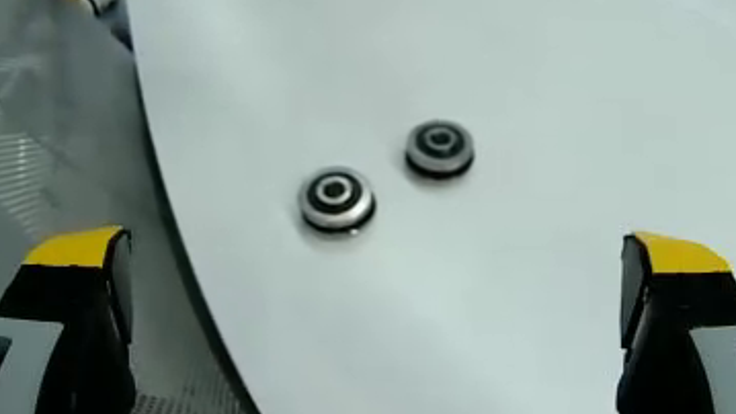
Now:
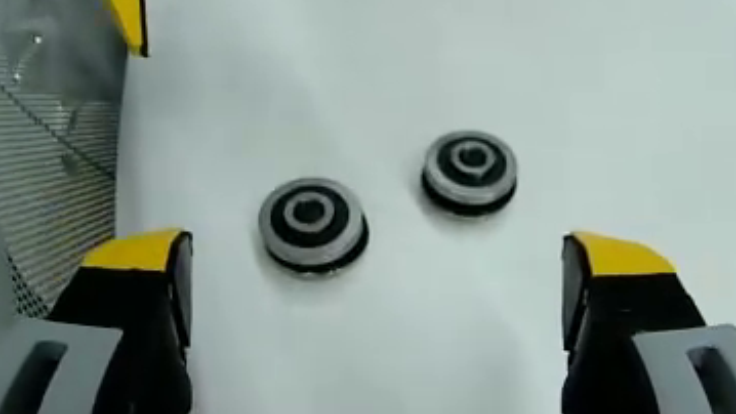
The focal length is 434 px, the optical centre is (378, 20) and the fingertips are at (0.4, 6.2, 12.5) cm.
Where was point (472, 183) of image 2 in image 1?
[442, 156]
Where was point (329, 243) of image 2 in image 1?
[350, 210]
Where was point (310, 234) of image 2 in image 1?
[337, 205]
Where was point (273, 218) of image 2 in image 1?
[309, 196]
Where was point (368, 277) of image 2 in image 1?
[379, 230]
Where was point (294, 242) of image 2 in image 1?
[325, 211]
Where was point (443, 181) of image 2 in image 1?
[421, 156]
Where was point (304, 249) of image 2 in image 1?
[333, 215]
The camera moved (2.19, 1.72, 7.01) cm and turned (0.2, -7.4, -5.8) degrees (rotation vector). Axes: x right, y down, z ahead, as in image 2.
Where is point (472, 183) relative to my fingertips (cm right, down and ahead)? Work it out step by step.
Same point in image 1: (442, 156)
Lens distortion: too large to triangulate
Depth ≈ 17.1 cm
Right of the camera ≈ 3.9 cm
Down from the camera ≈ 6.9 cm
From the fingertips = (right, down, depth) - fingertips = (3.9, 6.9, 17.1) - (0.4, 6.2, 12.5) = (3.5, 0.7, 4.6) cm
Between the fingers? no
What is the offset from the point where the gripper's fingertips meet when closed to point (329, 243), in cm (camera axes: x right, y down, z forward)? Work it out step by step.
Same point in image 1: (350, 210)
Lens distortion: large, but it has little effect on this depth
Corrected for the turn = (350, 210) rotated by (-0.2, 7.4, 5.8) degrees = (387, 210)
Parallax in x = 387 - 329 = 58 px
Pixels from centre = 387 - 378 = 9 px
Depth = (focal length * move right - pixels from centre * move ahead) / parallax = (434 * 2.19 - 9 * 7.01) / 58 = (950.46 - 63.09) / 58 = 887.37 / 58 = 15.3 cm
Right of the camera ≈ -1.9 cm
Down from the camera ≈ 8.7 cm
From the fingertips = (right, down, depth) - fingertips = (-1.9, 8.7, 15.3) - (0.4, 6.2, 12.5) = (-2.3, 2.5, 2.8) cm
Between the fingers? no
